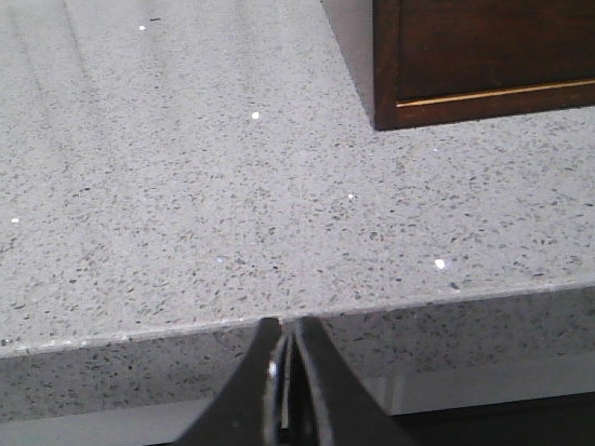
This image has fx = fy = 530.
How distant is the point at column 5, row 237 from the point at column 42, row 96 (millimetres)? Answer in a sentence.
The straight-line distance between the point at column 42, row 96 and the point at column 5, row 237 is 171 mm.
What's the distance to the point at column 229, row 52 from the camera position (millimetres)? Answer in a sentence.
The distance from the camera to the point at column 229, row 52 comes out to 408 mm.
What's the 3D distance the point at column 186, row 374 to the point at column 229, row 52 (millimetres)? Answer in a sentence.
Measured in 3D, the distance from the point at column 186, row 374 to the point at column 229, row 52 is 282 mm.
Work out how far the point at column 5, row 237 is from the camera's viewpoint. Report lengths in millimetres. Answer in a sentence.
The camera sees the point at column 5, row 237 at a depth of 243 mm.
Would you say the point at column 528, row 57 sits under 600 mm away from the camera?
yes
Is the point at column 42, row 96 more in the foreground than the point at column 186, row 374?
no
